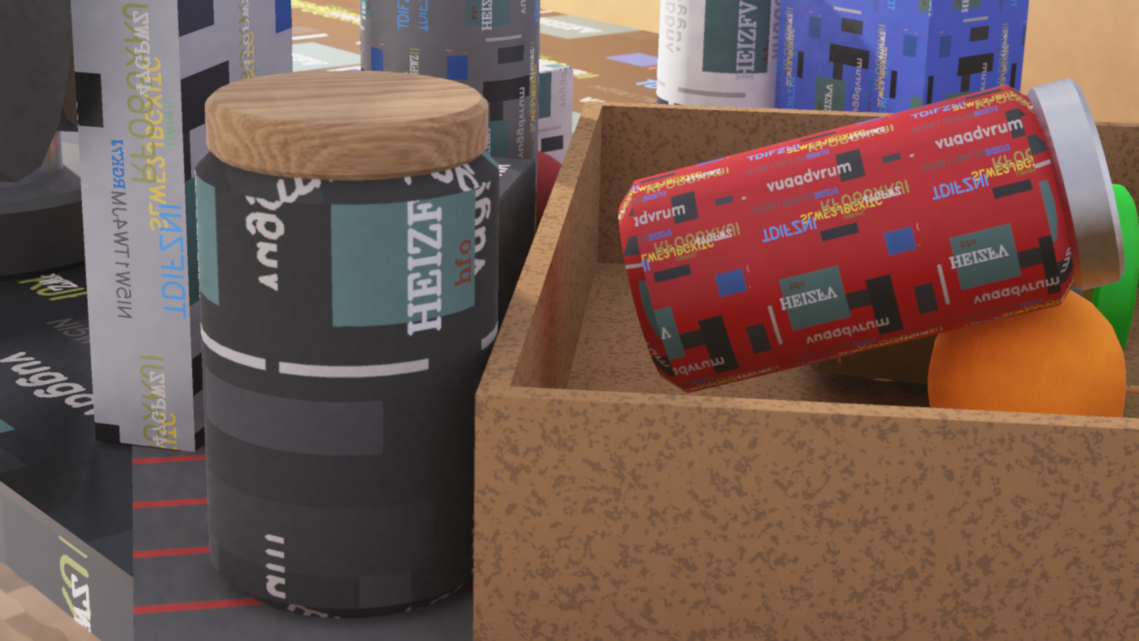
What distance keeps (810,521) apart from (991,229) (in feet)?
0.39

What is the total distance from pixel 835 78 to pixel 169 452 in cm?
39.1

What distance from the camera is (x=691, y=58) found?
3.025ft

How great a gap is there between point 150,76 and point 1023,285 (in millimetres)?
278

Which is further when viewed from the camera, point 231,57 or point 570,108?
point 570,108

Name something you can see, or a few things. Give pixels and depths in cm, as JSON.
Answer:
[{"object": "jar", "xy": [345, 335], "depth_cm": 49.5}]

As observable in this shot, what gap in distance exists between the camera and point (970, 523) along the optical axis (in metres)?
0.48

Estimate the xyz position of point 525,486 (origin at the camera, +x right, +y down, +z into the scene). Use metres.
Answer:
(-0.011, 0.043, 0.490)

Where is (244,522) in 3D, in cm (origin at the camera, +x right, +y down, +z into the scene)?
(-8.9, 5.6, 52.1)

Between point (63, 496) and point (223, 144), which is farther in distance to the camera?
point (63, 496)

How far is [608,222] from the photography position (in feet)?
2.79

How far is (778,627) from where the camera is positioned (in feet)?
1.63

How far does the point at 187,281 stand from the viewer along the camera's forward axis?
0.62m

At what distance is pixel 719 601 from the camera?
0.49 meters

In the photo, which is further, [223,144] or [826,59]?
[826,59]

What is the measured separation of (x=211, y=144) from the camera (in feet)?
1.66

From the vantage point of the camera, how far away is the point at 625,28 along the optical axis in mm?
1501
